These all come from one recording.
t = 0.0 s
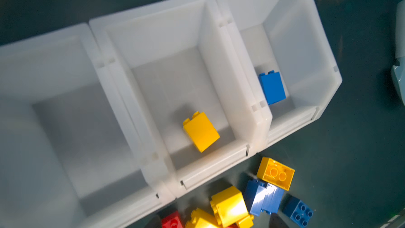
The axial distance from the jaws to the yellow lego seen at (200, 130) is 4.4 inches.
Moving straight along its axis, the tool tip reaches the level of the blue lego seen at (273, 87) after 6.2 inches.
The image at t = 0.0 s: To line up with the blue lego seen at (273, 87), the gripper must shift right.
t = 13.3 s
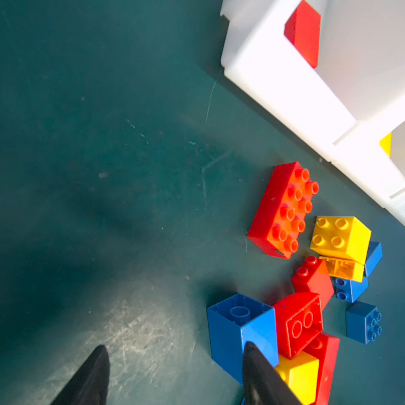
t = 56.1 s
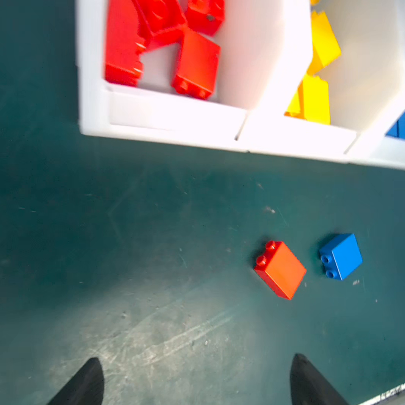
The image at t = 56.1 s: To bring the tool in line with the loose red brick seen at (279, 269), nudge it right.
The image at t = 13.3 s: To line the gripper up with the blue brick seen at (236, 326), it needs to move 1.5 inches right.
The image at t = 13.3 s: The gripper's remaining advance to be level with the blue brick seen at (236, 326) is 1.2 inches.
